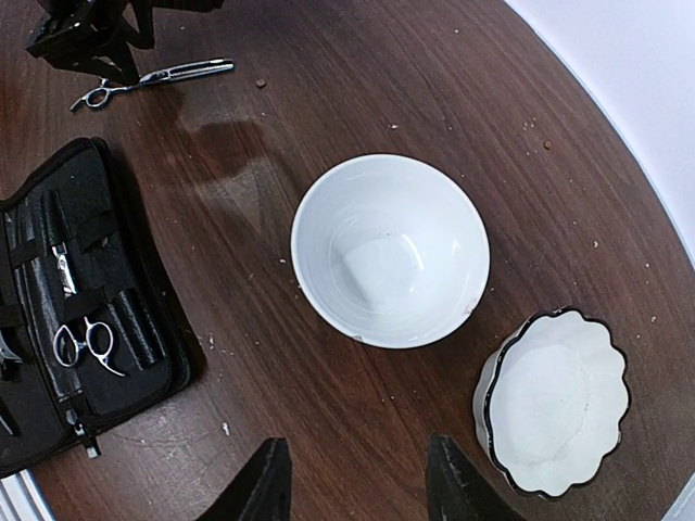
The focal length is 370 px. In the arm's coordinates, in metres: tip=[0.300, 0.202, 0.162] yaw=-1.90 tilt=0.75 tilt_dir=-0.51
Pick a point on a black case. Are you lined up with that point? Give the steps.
Black case: pixel (78, 203)
Where the gripper would land if it went straight down: (321, 408)
Error right in the image ~ -0.199 m
Error up in the image ~ 0.140 m
Image right, in the arm's axes = (cos(yaw), sin(yaw)) = (cos(-1.90), sin(-1.90)) = (-0.323, -0.946)
Image up, in the arm's axes = (-sin(yaw), cos(yaw)) = (0.946, -0.323)
Move = error right * image right + error up * image up = -0.199 * (-0.323, -0.946) + 0.140 * (0.946, -0.323) = (0.197, 0.143) m
Target = tip + move = (0.300, 0.202) + (0.197, 0.143) = (0.497, 0.345) m
Length of the move = sqrt(0.197**2 + 0.143**2) = 0.243 m
Lined up (within 0.02 m)? 0.243 >= 0.02, so no
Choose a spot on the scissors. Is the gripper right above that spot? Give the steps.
Scissors: pixel (98, 97)
Where the gripper would land if it went straight down: (321, 408)
Error right in the image ~ -0.225 m
Error up in the image ~ 0.259 m
Image right, in the arm's axes = (cos(yaw), sin(yaw)) = (cos(-1.90), sin(-1.90)) = (-0.323, -0.946)
Image up, in the arm's axes = (-sin(yaw), cos(yaw)) = (0.946, -0.323)
Move = error right * image right + error up * image up = -0.225 * (-0.323, -0.946) + 0.259 * (0.946, -0.323) = (0.318, 0.129) m
Target = tip + move = (0.300, 0.202) + (0.318, 0.129) = (0.618, 0.331) m
Length of the move = sqrt(0.318**2 + 0.129**2) = 0.343 m
Lined up (within 0.02 m)? 0.343 >= 0.02, so no
